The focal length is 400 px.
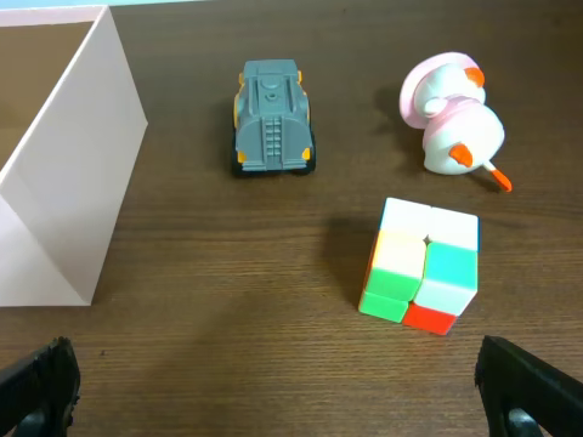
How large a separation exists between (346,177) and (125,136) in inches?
6.91

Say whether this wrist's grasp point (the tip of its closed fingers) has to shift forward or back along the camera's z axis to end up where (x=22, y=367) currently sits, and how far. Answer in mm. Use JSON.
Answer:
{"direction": "back", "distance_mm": 21}

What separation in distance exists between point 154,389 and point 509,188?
0.883 ft

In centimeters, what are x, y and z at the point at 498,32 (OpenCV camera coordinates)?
(24.1, -21.7, 47.0)

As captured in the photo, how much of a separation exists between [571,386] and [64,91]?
24.2cm

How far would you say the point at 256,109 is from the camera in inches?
10.06

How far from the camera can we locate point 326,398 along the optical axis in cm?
20.4

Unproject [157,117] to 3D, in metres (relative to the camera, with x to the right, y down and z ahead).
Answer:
(-0.126, -0.095, 0.362)

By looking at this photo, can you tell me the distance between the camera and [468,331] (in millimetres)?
229

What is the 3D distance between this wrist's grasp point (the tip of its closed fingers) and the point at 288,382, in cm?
12.5

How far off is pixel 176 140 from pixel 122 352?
189 mm

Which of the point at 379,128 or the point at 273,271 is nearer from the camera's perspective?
the point at 273,271

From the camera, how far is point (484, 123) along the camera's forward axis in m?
0.280

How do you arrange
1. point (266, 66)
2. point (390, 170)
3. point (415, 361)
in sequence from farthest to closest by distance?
point (390, 170)
point (266, 66)
point (415, 361)

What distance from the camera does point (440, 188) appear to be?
303 millimetres

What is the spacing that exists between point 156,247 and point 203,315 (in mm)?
64

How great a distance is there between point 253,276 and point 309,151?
0.315 ft

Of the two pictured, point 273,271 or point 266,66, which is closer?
point 273,271

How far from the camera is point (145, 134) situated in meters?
0.345

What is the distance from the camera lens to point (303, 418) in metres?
0.198

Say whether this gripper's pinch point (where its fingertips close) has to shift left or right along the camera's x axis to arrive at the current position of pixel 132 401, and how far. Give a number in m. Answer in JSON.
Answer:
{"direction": "left", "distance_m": 0.077}

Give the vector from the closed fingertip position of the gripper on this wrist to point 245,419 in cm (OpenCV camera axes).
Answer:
(-1.7, 6.7, 10.2)

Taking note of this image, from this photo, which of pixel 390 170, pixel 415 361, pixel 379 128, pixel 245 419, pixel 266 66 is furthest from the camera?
pixel 379 128

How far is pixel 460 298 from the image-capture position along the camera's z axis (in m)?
0.197

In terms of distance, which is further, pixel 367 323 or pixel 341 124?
pixel 341 124

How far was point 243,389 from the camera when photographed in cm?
20.6

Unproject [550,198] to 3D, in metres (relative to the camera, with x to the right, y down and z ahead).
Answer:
(0.189, -0.015, 0.298)
